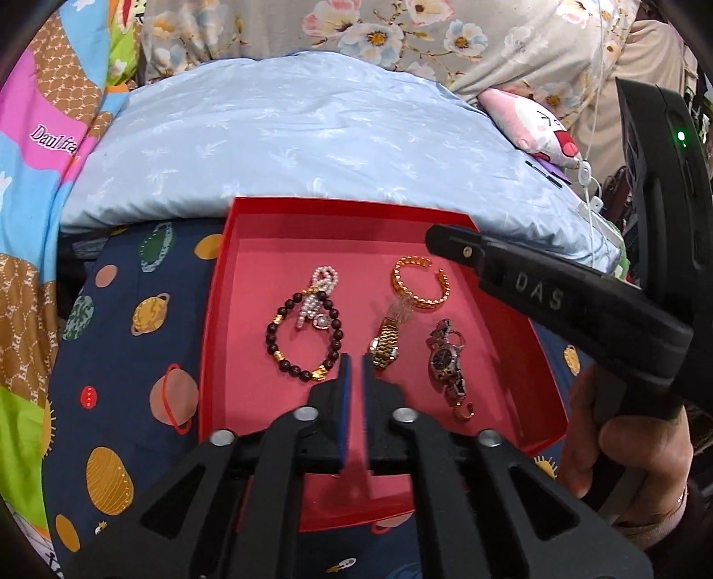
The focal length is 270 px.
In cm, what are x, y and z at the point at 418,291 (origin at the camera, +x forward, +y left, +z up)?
(25.5, -5.8, -0.2)

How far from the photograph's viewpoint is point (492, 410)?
0.195 metres

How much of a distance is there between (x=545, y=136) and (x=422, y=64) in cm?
51.3

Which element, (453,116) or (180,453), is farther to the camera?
(453,116)

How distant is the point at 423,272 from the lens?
0.894 feet

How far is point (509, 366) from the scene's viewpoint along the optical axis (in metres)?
0.214

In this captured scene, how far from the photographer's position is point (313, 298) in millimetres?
205

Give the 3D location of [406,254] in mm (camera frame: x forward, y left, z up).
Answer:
(282, -52, 37)

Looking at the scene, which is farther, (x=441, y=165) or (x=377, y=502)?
(x=441, y=165)

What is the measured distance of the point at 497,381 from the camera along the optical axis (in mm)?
212

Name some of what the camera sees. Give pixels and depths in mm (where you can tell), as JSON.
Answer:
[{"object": "gold cuff", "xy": [419, 285], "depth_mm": 260}, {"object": "dark watch", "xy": [446, 361], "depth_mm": 199}, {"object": "dark bead bracelet", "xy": [303, 343]}, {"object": "small gold hoop", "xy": [466, 412]}, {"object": "small gold tassel earring", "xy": [401, 310], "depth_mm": 239}, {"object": "dark blue planet-print sheet", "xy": [116, 356]}]

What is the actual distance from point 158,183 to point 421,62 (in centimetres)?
99.3

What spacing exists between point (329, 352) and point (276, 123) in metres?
0.354

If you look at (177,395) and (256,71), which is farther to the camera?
(256,71)

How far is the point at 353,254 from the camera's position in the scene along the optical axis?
26.5 cm

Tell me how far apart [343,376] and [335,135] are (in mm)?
367

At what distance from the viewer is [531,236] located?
0.367 m

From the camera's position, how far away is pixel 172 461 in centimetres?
12.3
